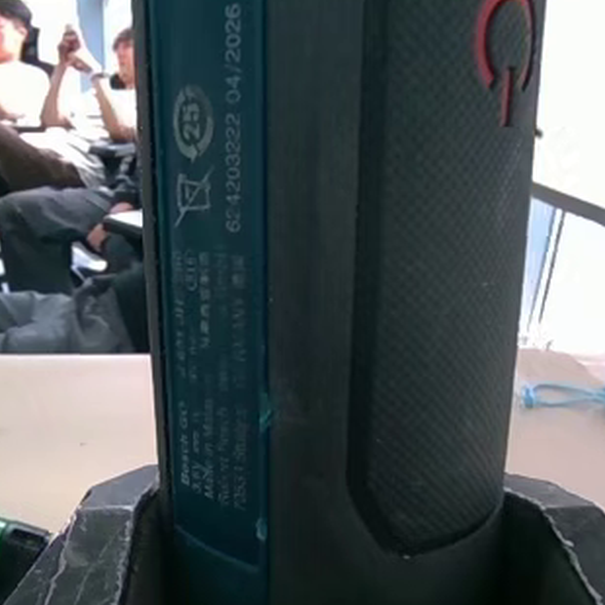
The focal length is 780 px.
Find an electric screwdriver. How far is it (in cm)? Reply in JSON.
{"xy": [338, 129], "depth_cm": 5.9}
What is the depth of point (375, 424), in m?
0.065
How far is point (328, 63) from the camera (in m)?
0.058
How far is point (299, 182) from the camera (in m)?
0.060
